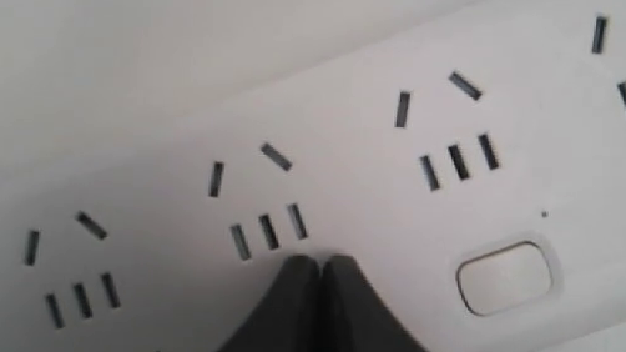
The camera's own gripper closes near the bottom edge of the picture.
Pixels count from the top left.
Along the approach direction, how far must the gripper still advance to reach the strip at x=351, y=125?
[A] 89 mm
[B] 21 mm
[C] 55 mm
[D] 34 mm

[B] 21 mm

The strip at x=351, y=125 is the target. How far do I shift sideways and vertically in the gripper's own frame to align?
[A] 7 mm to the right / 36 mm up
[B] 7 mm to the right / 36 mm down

[A] 7 mm to the right / 36 mm up

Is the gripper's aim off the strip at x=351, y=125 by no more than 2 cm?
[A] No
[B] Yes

[A] No

